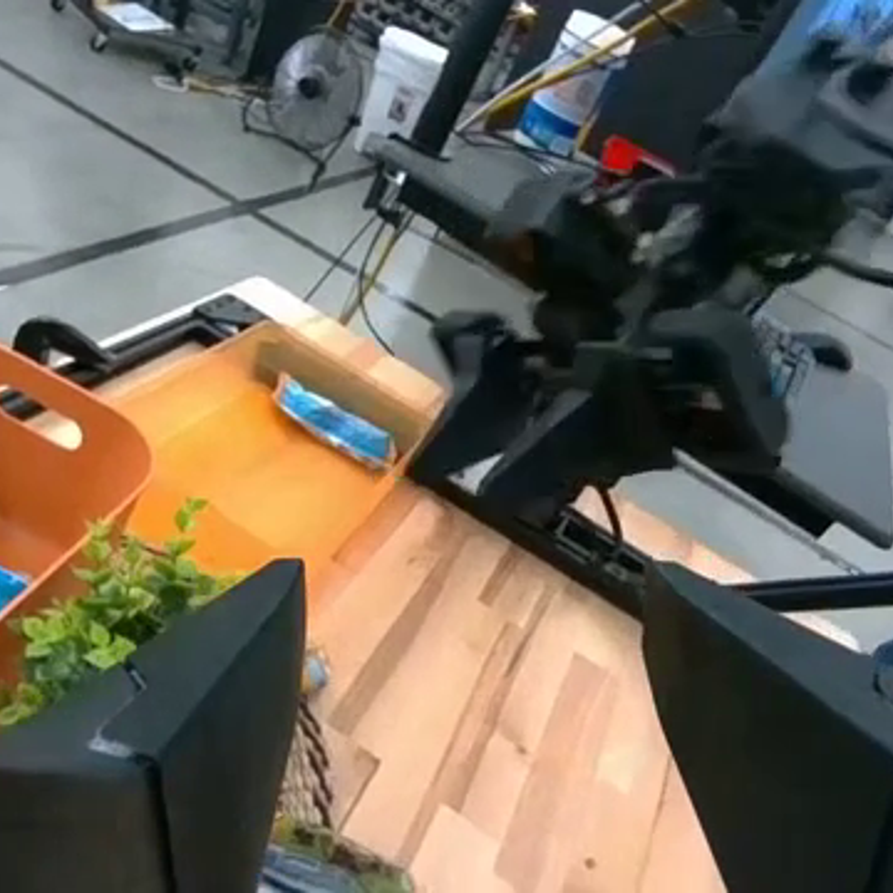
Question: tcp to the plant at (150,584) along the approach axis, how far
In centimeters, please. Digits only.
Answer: 20.8

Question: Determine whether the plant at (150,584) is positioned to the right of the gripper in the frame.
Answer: No

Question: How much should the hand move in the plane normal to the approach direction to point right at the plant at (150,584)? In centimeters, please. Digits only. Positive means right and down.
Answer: (-11.9, 11.5)

